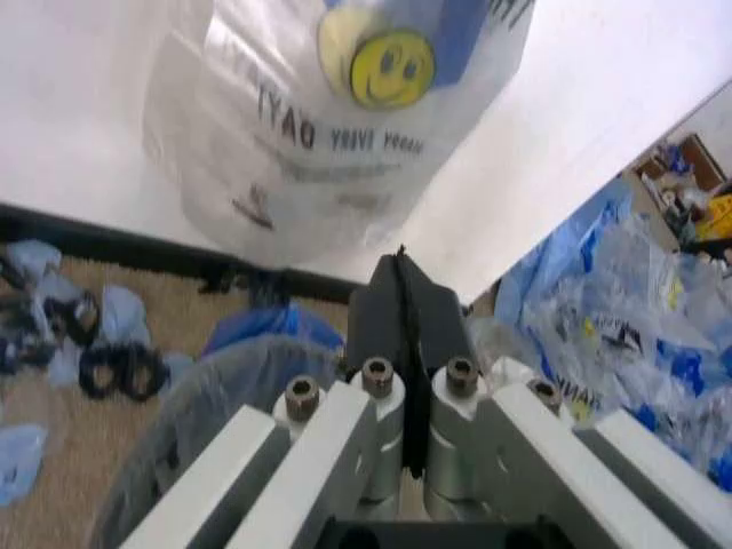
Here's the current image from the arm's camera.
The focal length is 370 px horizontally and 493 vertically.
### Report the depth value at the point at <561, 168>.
Approx. 0.581 meters

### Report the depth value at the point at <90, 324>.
Approx. 0.439 meters

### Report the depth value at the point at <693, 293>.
Approx. 0.950 meters

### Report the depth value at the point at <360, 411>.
Approx. 0.076 meters

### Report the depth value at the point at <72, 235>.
Approx. 0.436 meters

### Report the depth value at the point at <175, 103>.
Approx. 0.303 meters

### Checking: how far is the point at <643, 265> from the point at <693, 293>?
Approx. 0.183 meters

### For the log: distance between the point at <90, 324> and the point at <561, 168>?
Approx. 0.674 meters

